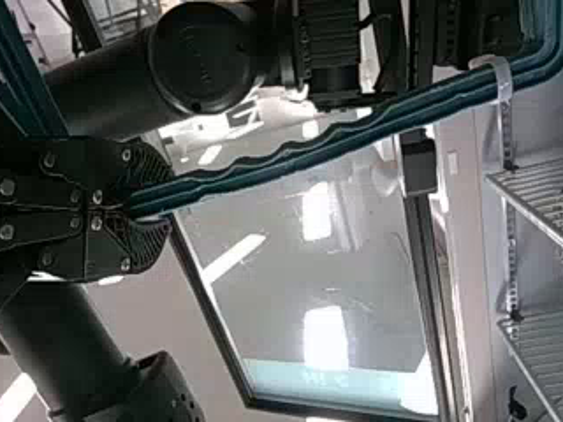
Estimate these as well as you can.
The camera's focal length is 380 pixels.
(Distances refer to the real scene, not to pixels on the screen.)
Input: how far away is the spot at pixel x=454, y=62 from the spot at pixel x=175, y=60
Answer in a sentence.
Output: The spot at pixel x=175, y=60 and the spot at pixel x=454, y=62 sit about 19.4 cm from each other.
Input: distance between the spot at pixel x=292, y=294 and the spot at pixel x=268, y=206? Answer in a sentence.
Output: The spot at pixel x=292, y=294 and the spot at pixel x=268, y=206 are 22.6 cm apart.
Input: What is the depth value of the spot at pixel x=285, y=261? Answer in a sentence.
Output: The camera sees the spot at pixel x=285, y=261 at a depth of 84.1 cm.
